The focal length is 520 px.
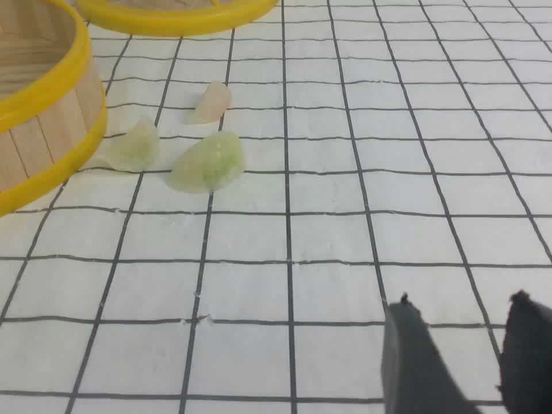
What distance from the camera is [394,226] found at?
308 millimetres

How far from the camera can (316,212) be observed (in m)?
0.32

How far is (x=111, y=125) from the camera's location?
15.25 inches

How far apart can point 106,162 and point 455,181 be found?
23.0 cm

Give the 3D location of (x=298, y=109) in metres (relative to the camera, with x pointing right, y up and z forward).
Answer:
(0.017, 0.075, 0.405)

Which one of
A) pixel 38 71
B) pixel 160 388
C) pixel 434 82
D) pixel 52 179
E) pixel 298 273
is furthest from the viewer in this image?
pixel 434 82

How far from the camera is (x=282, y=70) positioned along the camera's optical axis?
452 millimetres

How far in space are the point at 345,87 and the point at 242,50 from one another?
10.9 centimetres

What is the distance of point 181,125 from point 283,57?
0.13 meters

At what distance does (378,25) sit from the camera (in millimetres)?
521

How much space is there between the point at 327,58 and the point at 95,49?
0.699 feet

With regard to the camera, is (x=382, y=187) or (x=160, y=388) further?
(x=382, y=187)

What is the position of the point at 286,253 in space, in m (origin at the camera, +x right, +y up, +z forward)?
(0.006, -0.026, 0.291)

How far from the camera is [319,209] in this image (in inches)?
12.58

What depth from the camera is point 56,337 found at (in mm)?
249

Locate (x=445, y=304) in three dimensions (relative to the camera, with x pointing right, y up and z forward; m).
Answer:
(0.086, -0.049, 0.266)

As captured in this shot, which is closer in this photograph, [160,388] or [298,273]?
[160,388]

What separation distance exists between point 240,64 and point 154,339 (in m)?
0.28

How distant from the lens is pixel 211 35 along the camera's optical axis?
504 mm

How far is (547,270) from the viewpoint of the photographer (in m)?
0.28

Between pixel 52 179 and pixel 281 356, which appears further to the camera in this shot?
pixel 52 179

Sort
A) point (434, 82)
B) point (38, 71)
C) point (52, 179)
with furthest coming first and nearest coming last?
point (434, 82) → point (38, 71) → point (52, 179)

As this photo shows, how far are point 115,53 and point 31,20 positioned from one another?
80mm
